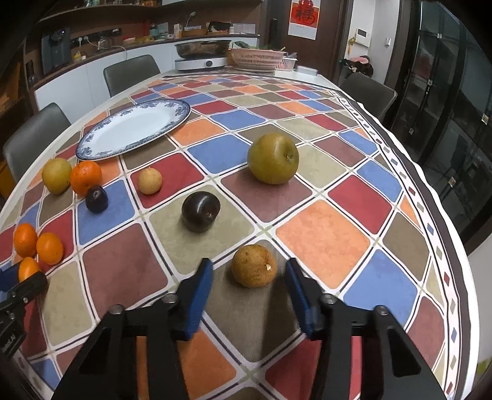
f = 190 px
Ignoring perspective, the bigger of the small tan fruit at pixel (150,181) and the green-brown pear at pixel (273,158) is the green-brown pear.
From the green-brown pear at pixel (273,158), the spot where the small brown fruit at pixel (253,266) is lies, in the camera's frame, 1.8 cm to the left, 7.6 cm down and 4.8 cm back.
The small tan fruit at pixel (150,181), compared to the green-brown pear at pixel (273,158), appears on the left side in the image.
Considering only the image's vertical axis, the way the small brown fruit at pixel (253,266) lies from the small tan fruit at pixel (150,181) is down.
